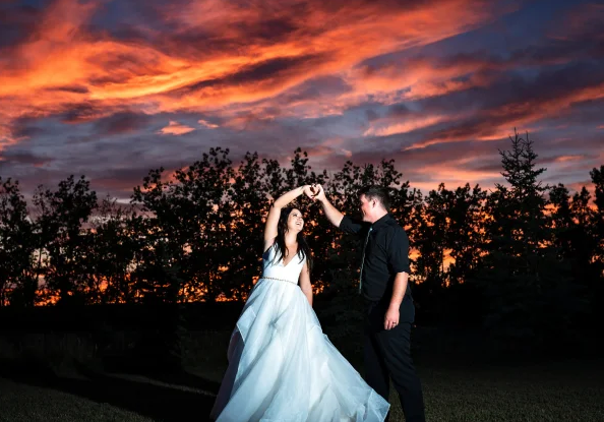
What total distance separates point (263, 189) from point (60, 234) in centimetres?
1783

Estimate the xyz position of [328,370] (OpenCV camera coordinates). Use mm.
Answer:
(296, 1756, 7124)

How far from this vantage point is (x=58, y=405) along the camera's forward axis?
970 centimetres

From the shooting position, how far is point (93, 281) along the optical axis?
47.9 metres

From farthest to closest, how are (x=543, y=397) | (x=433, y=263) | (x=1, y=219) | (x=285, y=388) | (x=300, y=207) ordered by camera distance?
1. (x=433, y=263)
2. (x=1, y=219)
3. (x=300, y=207)
4. (x=543, y=397)
5. (x=285, y=388)

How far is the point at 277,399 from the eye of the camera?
670 cm

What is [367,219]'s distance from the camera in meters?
7.27

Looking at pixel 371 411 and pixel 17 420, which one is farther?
pixel 17 420

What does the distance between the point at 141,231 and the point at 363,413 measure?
3758 centimetres

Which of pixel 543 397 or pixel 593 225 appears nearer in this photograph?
pixel 543 397

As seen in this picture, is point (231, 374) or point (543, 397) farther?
point (543, 397)

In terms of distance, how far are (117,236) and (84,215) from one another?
6092 mm

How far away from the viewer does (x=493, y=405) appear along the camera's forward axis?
966 centimetres

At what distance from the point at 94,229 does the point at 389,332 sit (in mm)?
46273

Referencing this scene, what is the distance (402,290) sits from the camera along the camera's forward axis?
6634 millimetres

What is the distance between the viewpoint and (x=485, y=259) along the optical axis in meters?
29.2

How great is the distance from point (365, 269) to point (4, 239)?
4797 cm

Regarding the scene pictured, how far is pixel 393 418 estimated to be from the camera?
8181 millimetres

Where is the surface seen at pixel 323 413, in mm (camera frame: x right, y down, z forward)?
(231, 2135, 6828)

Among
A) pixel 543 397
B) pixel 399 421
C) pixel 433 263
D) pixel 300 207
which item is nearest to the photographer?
pixel 399 421

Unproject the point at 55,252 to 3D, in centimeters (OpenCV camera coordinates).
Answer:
(-1843, 312, 4872)

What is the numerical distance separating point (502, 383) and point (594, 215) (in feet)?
206

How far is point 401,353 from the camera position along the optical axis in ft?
22.2
